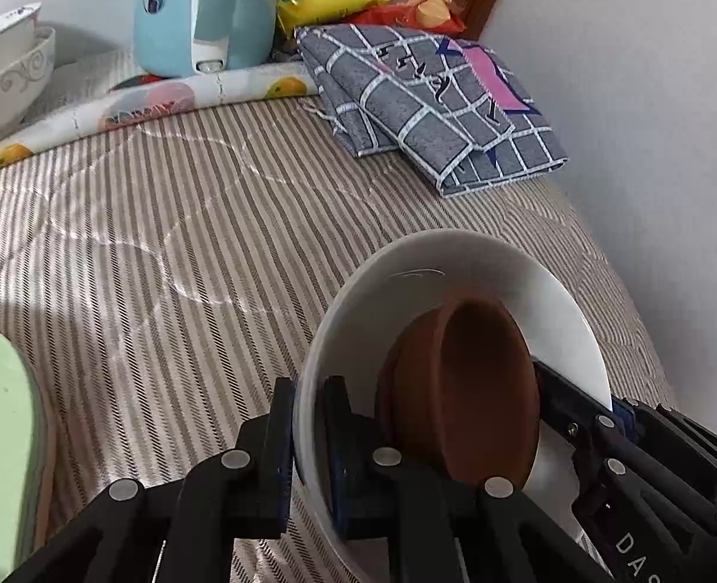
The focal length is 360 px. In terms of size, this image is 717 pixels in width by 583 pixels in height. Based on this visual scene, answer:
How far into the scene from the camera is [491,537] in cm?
5.7

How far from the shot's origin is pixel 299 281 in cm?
21.0

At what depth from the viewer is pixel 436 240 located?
118 mm

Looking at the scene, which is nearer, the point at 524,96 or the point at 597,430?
the point at 597,430

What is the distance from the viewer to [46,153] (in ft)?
0.641

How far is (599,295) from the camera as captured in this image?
0.308m

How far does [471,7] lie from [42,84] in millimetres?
619

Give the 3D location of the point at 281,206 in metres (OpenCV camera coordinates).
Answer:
(-0.050, -0.057, 0.233)

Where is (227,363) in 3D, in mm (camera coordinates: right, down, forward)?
(-67, 38, 176)

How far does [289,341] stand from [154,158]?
0.170 m

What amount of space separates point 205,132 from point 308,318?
0.175 m

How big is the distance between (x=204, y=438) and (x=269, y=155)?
0.203 metres

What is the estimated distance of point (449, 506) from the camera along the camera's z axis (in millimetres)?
68

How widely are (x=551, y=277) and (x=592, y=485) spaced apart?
0.078m

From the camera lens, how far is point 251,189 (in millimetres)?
235

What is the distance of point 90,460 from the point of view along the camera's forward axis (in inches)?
4.98

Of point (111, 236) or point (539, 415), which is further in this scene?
point (111, 236)

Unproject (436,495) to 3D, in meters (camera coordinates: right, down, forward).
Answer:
(0.017, 0.042, 0.066)

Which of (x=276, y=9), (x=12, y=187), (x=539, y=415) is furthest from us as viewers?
(x=276, y=9)

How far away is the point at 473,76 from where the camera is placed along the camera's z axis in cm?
31.9

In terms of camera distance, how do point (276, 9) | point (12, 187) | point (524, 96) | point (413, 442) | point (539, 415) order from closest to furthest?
1. point (413, 442)
2. point (539, 415)
3. point (12, 187)
4. point (276, 9)
5. point (524, 96)

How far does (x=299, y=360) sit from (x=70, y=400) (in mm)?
127
